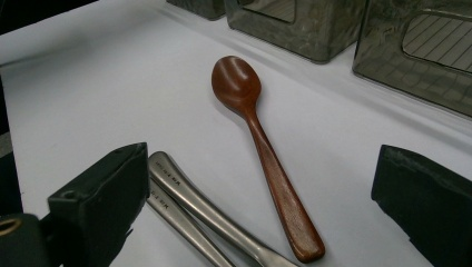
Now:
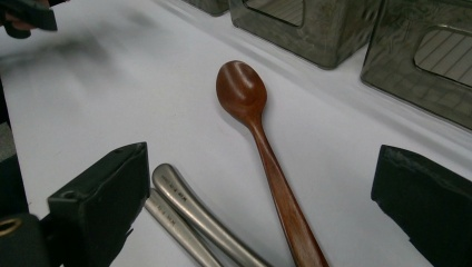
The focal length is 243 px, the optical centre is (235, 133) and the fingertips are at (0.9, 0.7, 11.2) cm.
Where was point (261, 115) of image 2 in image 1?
[255, 104]
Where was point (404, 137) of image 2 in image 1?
[396, 122]
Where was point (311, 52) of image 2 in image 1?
[304, 49]
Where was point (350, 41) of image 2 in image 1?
[340, 37]
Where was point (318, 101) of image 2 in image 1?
[312, 92]
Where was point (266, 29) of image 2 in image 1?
[261, 29]
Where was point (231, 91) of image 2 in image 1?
[226, 84]
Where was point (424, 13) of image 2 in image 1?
[409, 0]
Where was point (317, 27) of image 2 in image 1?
[309, 24]
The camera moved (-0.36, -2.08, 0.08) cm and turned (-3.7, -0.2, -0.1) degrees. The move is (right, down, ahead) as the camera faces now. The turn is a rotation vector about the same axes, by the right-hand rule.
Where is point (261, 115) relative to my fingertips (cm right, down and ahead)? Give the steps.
In image 1: (255, 104)
Lens distortion: small
With the camera's turn undone = (255, 104) rotated by (3.7, 0.2, 0.1) degrees = (256, 88)
Disparity in y = 88 - 115 = -27 px
Pixels from centre = 88 - 133 = -45 px
Depth = (focal length * move down - pixels from centre * move ahead) / disparity = (243 * (-2.08) - (-45) * 0.08) / (-27) = (-505.44 - (-3.6)) / (-27) = -501.84 / (-27) = 18.6 cm
Right of the camera = (x - centre x) * depth / focal length = (261 - 235) * 18.6 / 243 = 2.0 cm
Down from the camera = (y - centre y) * depth / focal length = (115 - 133) * 18.6 / 243 = -1.4 cm
Offset = (right, down, depth) - fingertips = (2.0, -1.4, 18.6) - (0.9, 0.7, 11.2) = (1.1, -2.1, 7.4) cm
Between the fingers? no
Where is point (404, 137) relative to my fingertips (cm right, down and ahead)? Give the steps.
In image 1: (396, 122)
Lens distortion: small
With the camera's turn undone = (396, 122) rotated by (3.7, 0.2, 0.1) degrees = (398, 106)
Disparity in y = 106 - 137 = -31 px
Pixels from centre = 106 - 133 = -27 px
Depth = (focal length * move down - pixels from centre * move ahead) / disparity = (243 * (-2.08) - (-27) * 0.08) / (-31) = (-505.44 - (-2.16)) / (-31) = -503.28 / (-31) = 16.2 cm
Right of the camera = (x - centre x) * depth / focal length = (404 - 235) * 16.2 / 243 = 11.3 cm
Down from the camera = (y - centre y) * depth / focal length = (137 - 133) * 16.2 / 243 = 0.3 cm
Offset = (right, down, depth) - fingertips = (11.3, 0.3, 16.2) - (0.9, 0.7, 11.2) = (10.4, -0.4, 5.0) cm
Between the fingers? no
